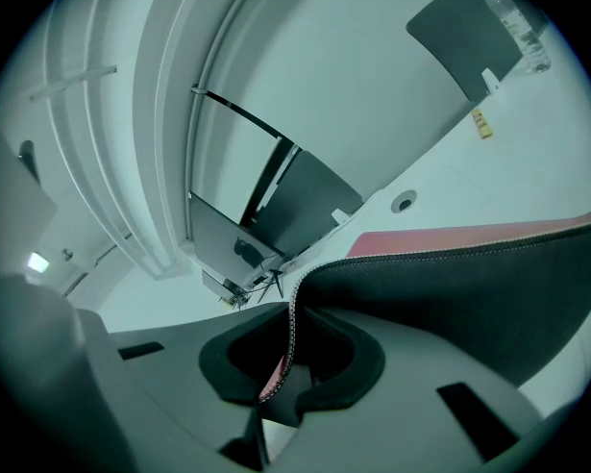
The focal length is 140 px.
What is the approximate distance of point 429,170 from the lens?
0.772 feet

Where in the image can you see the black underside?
[473, 284]

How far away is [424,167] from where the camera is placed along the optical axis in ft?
0.83

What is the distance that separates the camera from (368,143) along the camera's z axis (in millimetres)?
493

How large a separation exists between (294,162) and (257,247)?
286 millimetres

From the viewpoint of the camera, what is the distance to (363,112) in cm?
41.8

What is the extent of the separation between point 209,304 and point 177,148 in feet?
7.62

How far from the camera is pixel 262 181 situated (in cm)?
81.8

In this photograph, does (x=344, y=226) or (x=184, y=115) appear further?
(x=184, y=115)

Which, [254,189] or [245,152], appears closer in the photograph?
[245,152]

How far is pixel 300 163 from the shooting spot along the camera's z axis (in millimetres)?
387

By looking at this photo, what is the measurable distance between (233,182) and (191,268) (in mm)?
2008

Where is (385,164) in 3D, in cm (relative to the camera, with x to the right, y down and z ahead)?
(38.5, -30.2, 51.8)

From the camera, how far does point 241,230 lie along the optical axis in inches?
16.73

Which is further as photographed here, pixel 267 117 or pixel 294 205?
pixel 267 117

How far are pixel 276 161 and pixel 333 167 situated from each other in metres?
0.30

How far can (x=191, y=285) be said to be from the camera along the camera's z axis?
7.012ft

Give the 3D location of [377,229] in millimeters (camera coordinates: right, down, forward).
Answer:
(185, -15, 303)
